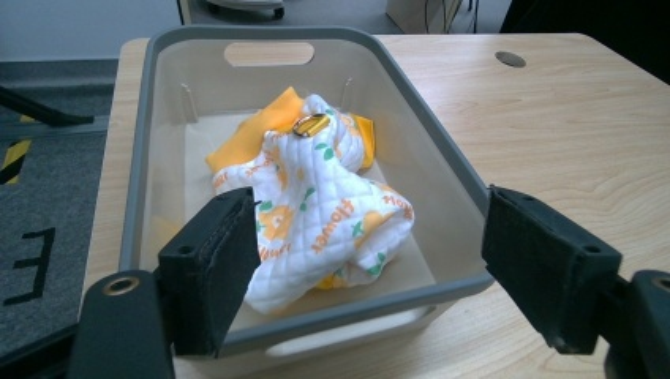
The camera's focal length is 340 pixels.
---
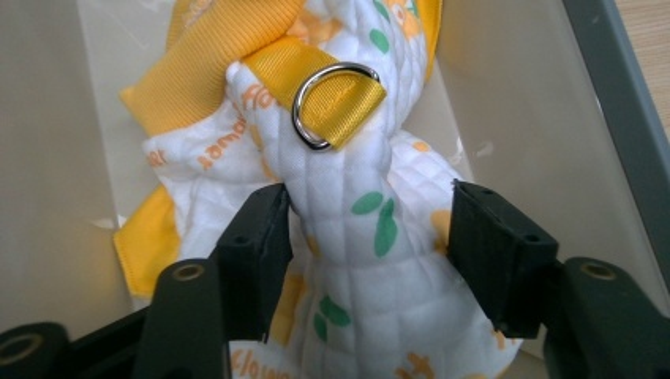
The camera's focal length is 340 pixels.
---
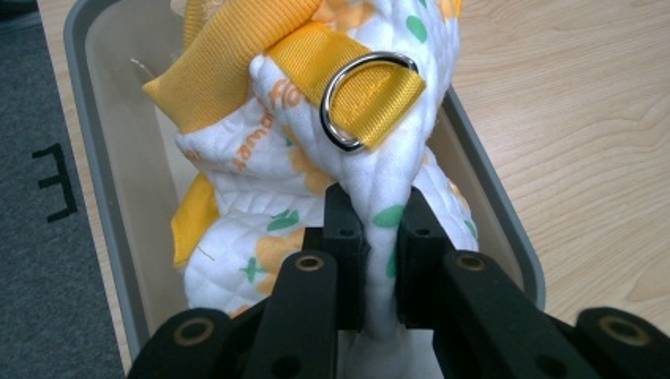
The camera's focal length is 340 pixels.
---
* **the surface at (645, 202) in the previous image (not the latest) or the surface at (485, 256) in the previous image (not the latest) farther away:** The surface at (645, 202) in the previous image (not the latest).
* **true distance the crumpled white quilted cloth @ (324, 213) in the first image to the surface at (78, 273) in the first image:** 36in.
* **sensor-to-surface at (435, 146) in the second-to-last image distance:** 7in.
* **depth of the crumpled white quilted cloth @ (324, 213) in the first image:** 7in.
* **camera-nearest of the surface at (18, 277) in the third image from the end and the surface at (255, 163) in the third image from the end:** The surface at (255, 163) in the third image from the end.
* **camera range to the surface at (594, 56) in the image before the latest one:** 4in.
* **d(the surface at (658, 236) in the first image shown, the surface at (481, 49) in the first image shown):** 14in.
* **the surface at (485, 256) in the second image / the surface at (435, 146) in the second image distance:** 5in.
